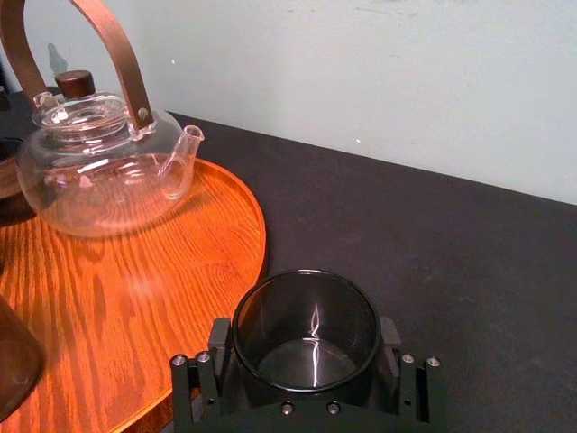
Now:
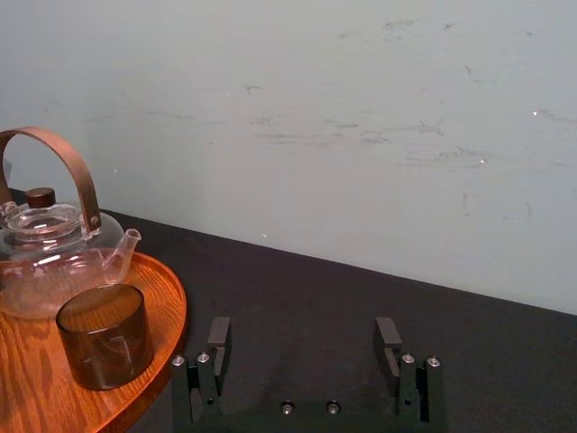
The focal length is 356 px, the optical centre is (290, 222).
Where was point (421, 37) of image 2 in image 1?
out of view
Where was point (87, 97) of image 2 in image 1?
out of view
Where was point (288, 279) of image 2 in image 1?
[395, 198]
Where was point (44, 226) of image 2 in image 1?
[84, 121]
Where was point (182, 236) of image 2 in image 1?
[254, 142]
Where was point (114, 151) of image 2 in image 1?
[171, 34]
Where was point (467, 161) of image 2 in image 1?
out of view
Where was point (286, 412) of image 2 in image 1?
on the gripper
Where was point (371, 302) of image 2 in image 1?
[521, 237]
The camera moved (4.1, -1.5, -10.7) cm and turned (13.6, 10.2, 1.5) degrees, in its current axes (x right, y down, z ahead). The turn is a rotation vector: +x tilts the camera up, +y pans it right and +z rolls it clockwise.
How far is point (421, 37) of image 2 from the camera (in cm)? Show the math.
Match in image 1: out of view, so can't triangulate
Depth by eye ≈ 34.2 cm
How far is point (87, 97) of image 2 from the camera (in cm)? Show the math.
Match in image 1: out of view, so can't triangulate
Depth by eye ≈ 58.9 cm
